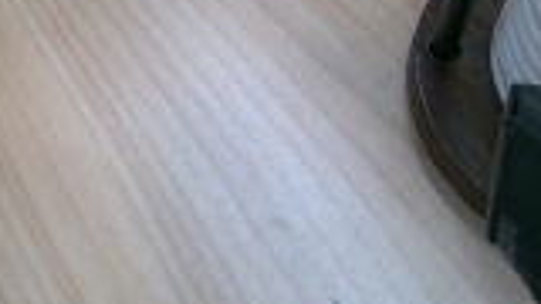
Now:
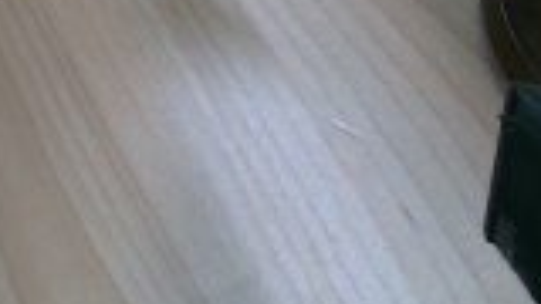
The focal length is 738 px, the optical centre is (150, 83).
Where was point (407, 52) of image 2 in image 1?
[335, 139]
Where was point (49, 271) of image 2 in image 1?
out of view
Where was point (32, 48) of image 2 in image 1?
out of view
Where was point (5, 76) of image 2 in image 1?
out of view
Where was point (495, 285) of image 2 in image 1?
out of view
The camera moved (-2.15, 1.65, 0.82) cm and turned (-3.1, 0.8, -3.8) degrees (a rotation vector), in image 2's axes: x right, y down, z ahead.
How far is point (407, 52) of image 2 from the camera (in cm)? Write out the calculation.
Same point in image 1: (335, 139)
Lens distortion: small
Without the rotation = (335, 139) rotated by (3.1, -0.8, 3.8) degrees = (321, 111)
Parallax in x = 321 - 407 = -86 px
Pixels from centre = 321 - 150 = 171 px
Depth = (focal length * move right - pixels from centre * move ahead) / parallax = (738 * (-2.15) - 171 * 0.82) / (-86) = (-1586.7 - 140.22) / (-86) = -1726.92 / (-86) = 20.1 cm
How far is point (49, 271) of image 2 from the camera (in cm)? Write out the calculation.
Same point in image 1: out of view, so can't triangulate
Depth by eye: about 17.2 cm
